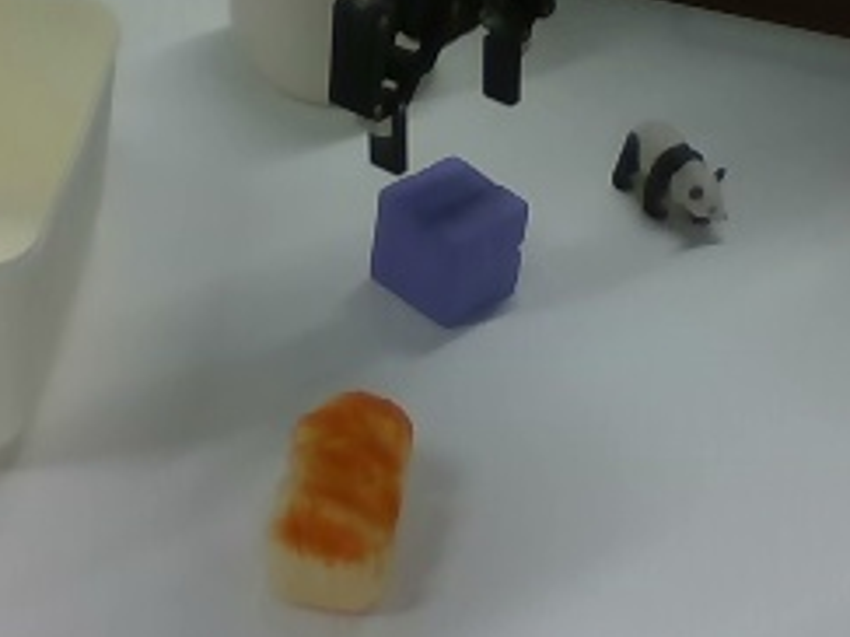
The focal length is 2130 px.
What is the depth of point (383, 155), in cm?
107.9
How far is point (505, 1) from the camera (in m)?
1.09
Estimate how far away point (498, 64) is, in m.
1.14
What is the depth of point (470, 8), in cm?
108.2
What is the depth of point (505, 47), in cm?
113.3
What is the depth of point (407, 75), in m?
1.06
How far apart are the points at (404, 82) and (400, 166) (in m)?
0.05
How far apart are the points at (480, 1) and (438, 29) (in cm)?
4.0
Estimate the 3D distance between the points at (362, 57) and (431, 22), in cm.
4.5
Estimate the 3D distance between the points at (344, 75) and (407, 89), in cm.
3.3
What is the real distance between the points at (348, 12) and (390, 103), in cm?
5.5
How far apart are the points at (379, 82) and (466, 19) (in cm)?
6.8
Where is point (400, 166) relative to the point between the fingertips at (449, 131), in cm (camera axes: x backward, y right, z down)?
3.9, -2.6, 1.7
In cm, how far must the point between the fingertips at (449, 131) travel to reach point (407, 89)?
6.9
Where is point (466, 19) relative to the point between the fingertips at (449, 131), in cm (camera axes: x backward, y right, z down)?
4.1, 0.8, -5.8
